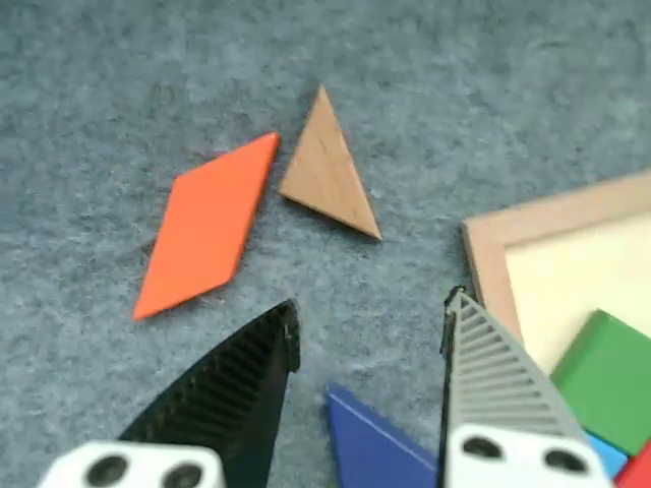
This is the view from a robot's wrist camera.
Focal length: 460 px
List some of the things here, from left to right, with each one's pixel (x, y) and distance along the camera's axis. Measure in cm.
1. orange parallelogram block: [208, 219]; 14.2 cm
2. wooden triangle block: [321, 176]; 13.9 cm
3. blue triangle block: [369, 451]; 15.2 cm
4. green block: [604, 376]; 14.5 cm
5. light blue block: [613, 461]; 15.0 cm

